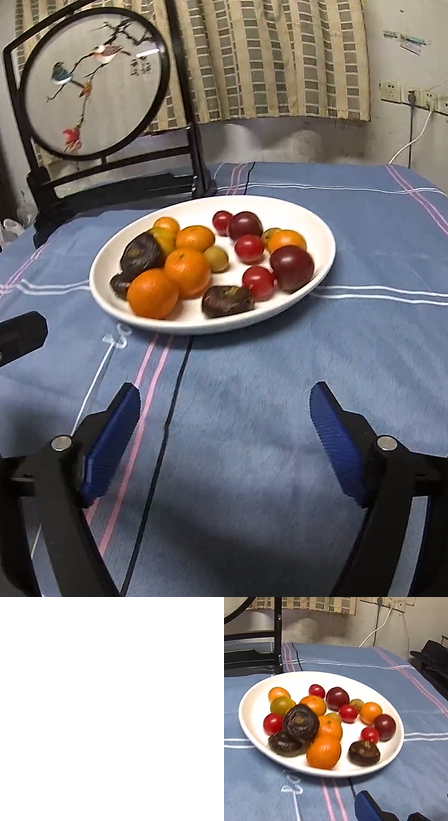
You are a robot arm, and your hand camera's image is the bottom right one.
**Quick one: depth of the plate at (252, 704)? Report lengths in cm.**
About 28.6 cm.

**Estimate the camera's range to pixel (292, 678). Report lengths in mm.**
Estimated at 372 mm.

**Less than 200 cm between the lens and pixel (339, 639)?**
Yes.

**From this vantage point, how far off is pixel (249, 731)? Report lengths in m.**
It's about 0.219 m away.

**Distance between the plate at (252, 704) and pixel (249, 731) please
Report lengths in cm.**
8.0 cm

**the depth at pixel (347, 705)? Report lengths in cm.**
Its depth is about 31.7 cm.

